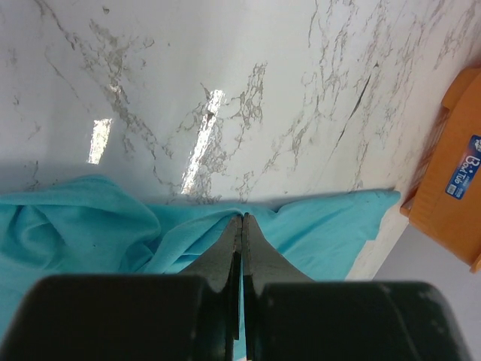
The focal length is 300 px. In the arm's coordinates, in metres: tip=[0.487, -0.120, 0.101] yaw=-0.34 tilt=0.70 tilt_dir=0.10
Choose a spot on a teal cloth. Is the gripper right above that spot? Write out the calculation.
Teal cloth: pixel (80, 226)
Where the gripper would land: (166, 152)
Error right in the picture ≈ -0.066 m
Error up in the picture ≈ -0.016 m
Picture right, in the arm's axes = (cos(yaw), sin(yaw)) = (cos(-0.34), sin(-0.34)) = (0.943, -0.333)
Picture up, in the arm's axes = (-sin(yaw), cos(yaw)) = (0.333, 0.943)
Move = error right × picture right + error up × picture up = -0.066 × (0.943, -0.333) + (-0.016) × (0.333, 0.943) = (-0.068, 0.007) m
Target = tip + move = (0.487, -0.120) + (-0.068, 0.007) = (0.419, -0.113) m
Length of the move = √((-0.068)² + 0.007²) = 0.068 m
Lined up (within 0.02 m)? 0.068 ≥ 0.02, so no
